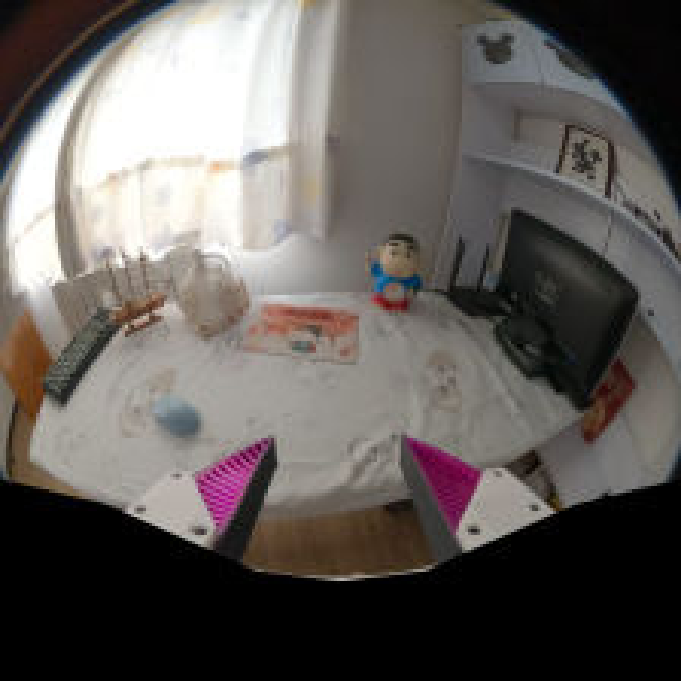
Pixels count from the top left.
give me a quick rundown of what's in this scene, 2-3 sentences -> A table with a patterned white cloth stands near a curtained window, with a white shelving unit on the right. On it are a keyboard, a model sailing ship, a pale jug-like object, a light blue mouse, a reddish printed sheet, a cartoon boy figure, a black device with antennas and a black monitor. Two gripper fingers with pink ribbed inner faces reach in from the bottom.
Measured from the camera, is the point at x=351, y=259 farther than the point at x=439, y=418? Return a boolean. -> true
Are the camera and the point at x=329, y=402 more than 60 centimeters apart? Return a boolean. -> false
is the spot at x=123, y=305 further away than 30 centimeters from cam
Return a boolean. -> true
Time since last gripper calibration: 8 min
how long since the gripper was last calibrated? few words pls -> 8 minutes
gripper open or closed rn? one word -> Open
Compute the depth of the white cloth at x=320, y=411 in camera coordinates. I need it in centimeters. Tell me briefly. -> Estimated at 46.2 centimeters.
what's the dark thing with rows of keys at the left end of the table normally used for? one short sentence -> It's used for typing into a computer.
